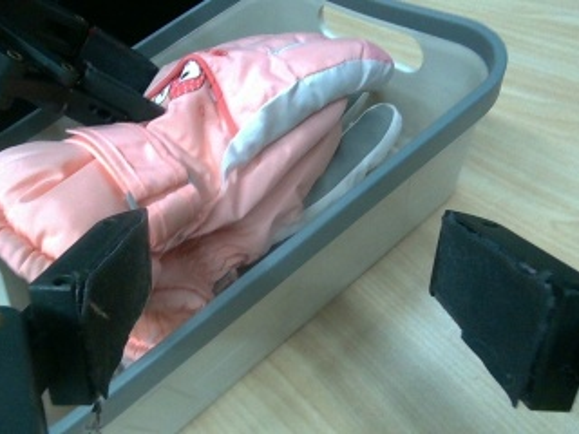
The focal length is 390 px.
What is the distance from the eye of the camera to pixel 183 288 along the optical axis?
163 millimetres

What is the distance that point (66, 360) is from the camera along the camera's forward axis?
0.061 meters

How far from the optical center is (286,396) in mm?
196

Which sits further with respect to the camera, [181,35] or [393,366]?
[181,35]

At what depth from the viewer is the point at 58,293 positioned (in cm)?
5.8

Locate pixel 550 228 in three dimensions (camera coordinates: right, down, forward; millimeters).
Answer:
(138, 6, 222)

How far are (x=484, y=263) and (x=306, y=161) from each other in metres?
0.120

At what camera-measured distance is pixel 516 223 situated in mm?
227

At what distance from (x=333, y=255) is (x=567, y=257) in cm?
12.5

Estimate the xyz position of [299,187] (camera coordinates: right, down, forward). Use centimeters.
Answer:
(0.4, -1.4, 19.0)

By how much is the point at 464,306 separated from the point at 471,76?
151mm

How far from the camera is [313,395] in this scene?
0.638 feet

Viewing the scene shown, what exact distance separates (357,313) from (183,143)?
12.6cm

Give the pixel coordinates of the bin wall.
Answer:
[377, 192]

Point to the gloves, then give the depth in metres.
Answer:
(169, 172), 0.148 metres

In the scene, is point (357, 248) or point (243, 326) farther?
point (357, 248)

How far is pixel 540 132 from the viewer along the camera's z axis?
0.258m

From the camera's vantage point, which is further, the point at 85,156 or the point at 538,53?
the point at 538,53

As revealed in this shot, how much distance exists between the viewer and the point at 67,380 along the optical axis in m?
0.062
